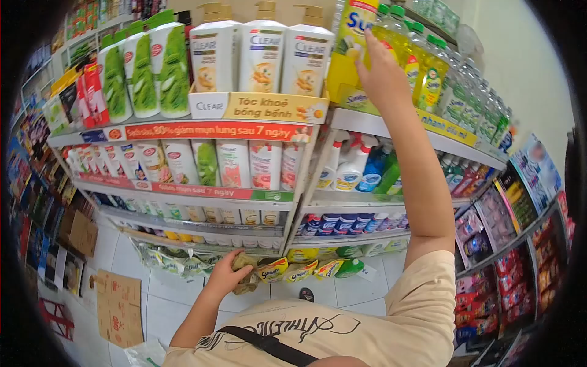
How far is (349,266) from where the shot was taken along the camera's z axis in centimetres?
123.3

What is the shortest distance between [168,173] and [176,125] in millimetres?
270

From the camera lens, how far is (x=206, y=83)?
0.973 feet

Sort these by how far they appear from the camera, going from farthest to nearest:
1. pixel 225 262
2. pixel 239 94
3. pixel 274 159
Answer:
1. pixel 274 159
2. pixel 225 262
3. pixel 239 94

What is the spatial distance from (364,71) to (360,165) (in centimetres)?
42.6

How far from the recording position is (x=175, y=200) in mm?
681

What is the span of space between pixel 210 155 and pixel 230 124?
0.496ft

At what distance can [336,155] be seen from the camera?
59.4 centimetres

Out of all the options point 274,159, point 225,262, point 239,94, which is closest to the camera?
point 239,94

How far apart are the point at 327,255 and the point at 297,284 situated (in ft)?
1.069

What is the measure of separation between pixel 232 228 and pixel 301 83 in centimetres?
70.8

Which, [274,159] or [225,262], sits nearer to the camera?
[225,262]

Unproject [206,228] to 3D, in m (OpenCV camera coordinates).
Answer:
(-0.413, 0.251, 0.790)

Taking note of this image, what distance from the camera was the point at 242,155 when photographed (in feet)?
1.674

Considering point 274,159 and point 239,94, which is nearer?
point 239,94

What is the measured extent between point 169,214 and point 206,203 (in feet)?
0.863

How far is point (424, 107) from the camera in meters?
0.405

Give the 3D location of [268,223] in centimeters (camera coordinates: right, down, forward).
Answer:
(-11.9, 22.2, 83.0)

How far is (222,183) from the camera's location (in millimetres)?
572

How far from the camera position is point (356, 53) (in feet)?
0.969

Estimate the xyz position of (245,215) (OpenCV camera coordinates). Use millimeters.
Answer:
(-214, 175, 782)

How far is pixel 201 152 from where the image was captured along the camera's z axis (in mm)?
459
